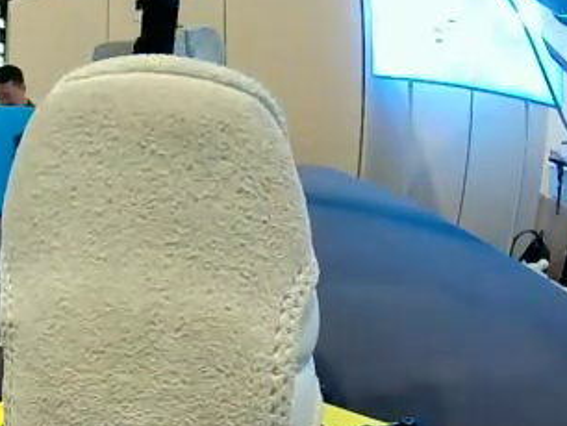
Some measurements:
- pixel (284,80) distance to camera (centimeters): 219.4
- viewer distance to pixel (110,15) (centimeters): 213.3
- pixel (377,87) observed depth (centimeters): 219.3
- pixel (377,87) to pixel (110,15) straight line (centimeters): 170.4
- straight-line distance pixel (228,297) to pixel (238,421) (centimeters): 2.1
